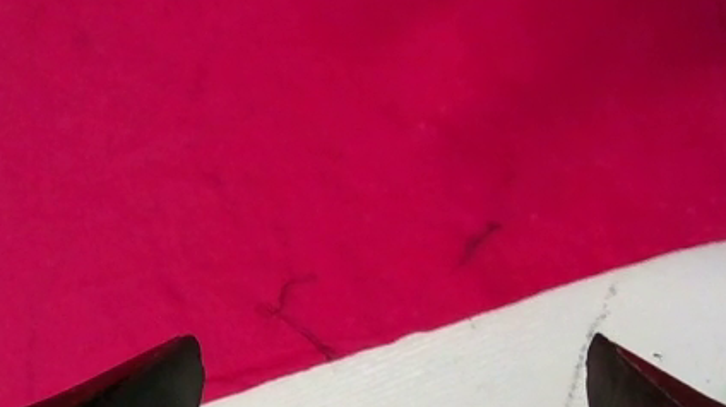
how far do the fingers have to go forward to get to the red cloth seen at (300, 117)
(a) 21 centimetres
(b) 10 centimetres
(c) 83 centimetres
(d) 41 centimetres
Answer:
b
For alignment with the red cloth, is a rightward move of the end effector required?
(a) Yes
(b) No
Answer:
b
